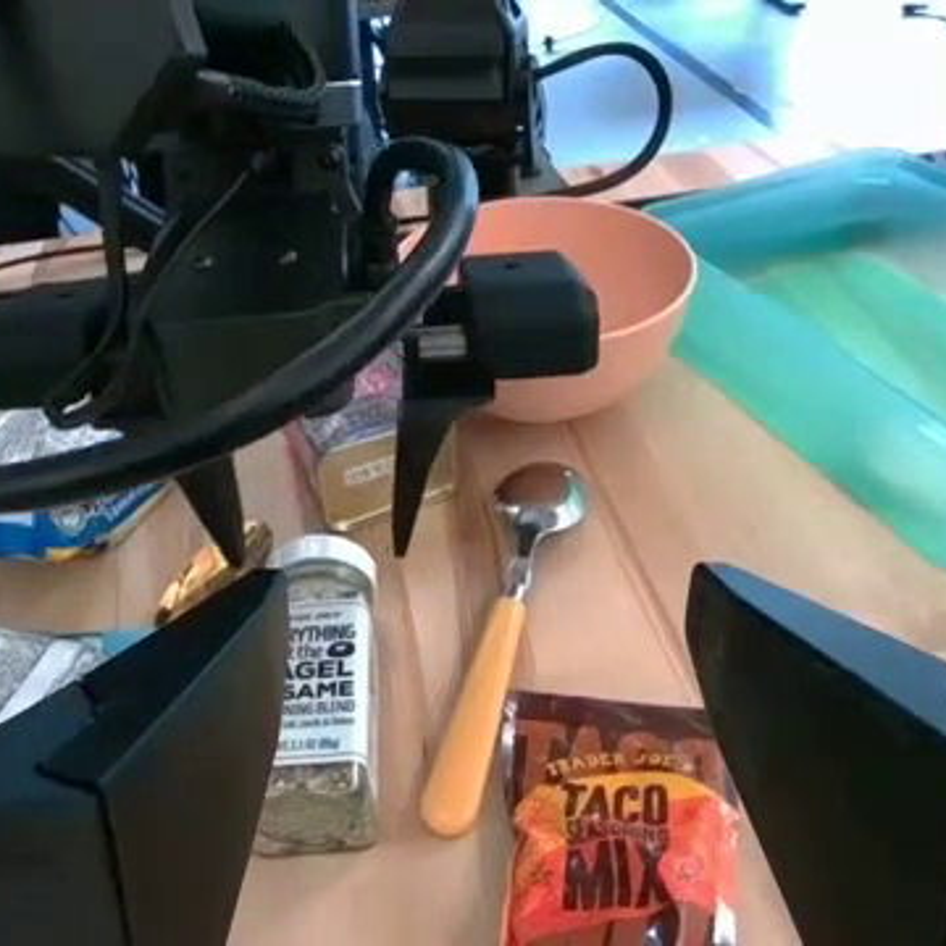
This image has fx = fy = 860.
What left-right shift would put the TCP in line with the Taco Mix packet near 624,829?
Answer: 4.9 centimetres right
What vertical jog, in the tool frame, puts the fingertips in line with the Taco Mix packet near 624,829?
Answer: 14.0 centimetres down
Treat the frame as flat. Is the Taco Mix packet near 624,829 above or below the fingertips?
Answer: below
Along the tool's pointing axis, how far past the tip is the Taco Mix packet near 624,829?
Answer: 11.0 centimetres
